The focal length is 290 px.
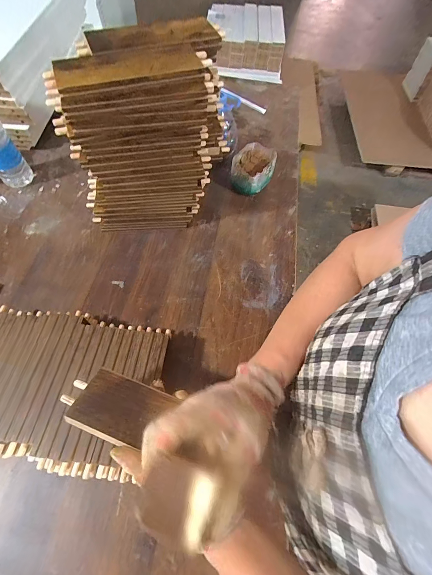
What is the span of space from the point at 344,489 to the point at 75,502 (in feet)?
1.23

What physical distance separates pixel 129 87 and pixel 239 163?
35.0 cm

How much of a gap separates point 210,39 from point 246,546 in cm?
58.5

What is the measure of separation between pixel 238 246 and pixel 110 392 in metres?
0.38

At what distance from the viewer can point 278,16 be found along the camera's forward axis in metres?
1.94

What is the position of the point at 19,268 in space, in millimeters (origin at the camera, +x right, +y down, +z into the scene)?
(-367, -36, 544)

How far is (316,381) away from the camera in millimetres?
265

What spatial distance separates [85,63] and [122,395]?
1.289ft

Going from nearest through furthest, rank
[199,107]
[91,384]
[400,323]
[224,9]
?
[400,323]
[91,384]
[199,107]
[224,9]

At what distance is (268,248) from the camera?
59.2cm

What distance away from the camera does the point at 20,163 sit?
616 millimetres

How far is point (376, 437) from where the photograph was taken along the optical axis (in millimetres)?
192

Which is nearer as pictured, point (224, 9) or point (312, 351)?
point (312, 351)

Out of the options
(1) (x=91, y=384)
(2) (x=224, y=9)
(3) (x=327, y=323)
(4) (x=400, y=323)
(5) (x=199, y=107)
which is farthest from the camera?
(2) (x=224, y=9)

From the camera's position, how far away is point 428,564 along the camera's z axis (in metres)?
0.15

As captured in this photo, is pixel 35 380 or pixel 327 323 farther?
pixel 35 380

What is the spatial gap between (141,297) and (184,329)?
0.10 meters

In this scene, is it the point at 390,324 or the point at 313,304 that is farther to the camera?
the point at 313,304

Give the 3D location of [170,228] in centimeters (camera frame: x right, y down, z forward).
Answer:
(-9.5, -12.3, 60.7)

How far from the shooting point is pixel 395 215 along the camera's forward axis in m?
1.54

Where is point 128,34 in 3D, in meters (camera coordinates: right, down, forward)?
(-0.117, -0.339, 0.390)

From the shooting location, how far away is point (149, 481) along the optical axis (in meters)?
0.20

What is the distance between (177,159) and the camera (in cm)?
47.6
